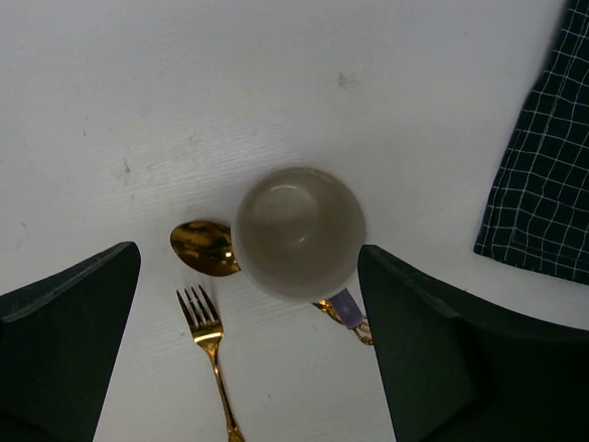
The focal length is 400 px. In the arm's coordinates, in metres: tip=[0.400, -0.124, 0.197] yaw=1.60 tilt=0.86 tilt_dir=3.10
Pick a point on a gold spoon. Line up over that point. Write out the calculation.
Gold spoon: pixel (200, 243)
Spot straight below the gripper: (242, 231)
Offset right in the image ≈ -0.029 m
Offset up in the image ≈ -0.015 m
Image right, in the arm's axes = (cos(yaw), sin(yaw)) = (cos(1.60), sin(1.60)) = (-0.029, 1.000)
Image up, in the arm's axes = (-sin(yaw), cos(yaw)) = (-1.000, -0.029)
Move = offset right * image right + offset up * image up = -0.029 * (-0.029, 1.000) + (-0.015) * (-1.000, -0.029) = (0.016, -0.029) m
New position = tip + move = (0.400, -0.124) + (0.016, -0.029) = (0.416, -0.153) m
Distance to move = sqrt(0.016^2 + (-0.029)^2) = 0.033 m
Lined up before the move (within 0.02 m)? 0.033 >= 0.02, so no
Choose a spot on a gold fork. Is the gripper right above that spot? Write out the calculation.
Gold fork: pixel (207, 330)
Spot straight below the gripper: (242, 231)
Offset right in the image ≈ -0.026 m
Offset up in the image ≈ -0.092 m
Image right, in the arm's axes = (cos(yaw), sin(yaw)) = (cos(1.60), sin(1.60)) = (-0.029, 1.000)
Image up, in the arm's axes = (-sin(yaw), cos(yaw)) = (-1.000, -0.029)
Move = offset right * image right + offset up * image up = -0.026 * (-0.029, 1.000) + (-0.092) * (-1.000, -0.029) = (0.093, -0.023) m
New position = tip + move = (0.400, -0.124) + (0.093, -0.023) = (0.493, -0.147) m
Distance to move = sqrt(0.093^2 + (-0.023)^2) = 0.096 m
Lined up (within 0.02 m)? 0.096 >= 0.02, so no
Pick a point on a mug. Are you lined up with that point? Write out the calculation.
Mug: pixel (299, 225)
Spot straight below the gripper: (242, 231)
Offset right in the image ≈ 0.046 m
Offset up in the image ≈ -0.001 m
Image right, in the arm's axes = (cos(yaw), sin(yaw)) = (cos(1.60), sin(1.60)) = (-0.029, 1.000)
Image up, in the arm's axes = (-sin(yaw), cos(yaw)) = (-1.000, -0.029)
Move = offset right * image right + offset up * image up = 0.046 * (-0.029, 1.000) + (-0.001) * (-1.000, -0.029) = (0.000, 0.046) m
New position = tip + move = (0.400, -0.124) + (0.000, 0.046) = (0.400, -0.078) m
Distance to move = sqrt(0.000^2 + 0.046^2) = 0.046 m
Lined up (within 0.02 m)? 0.046 >= 0.02, so no
